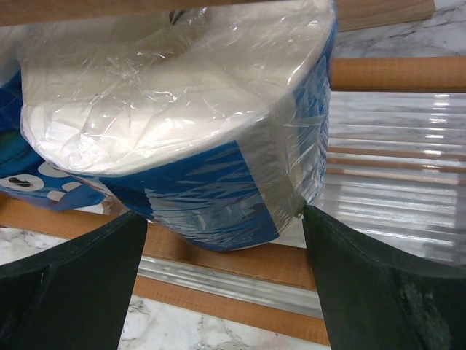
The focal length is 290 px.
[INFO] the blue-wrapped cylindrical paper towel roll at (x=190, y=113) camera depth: 7 centimetres
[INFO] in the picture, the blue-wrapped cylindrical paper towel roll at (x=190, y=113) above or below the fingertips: above
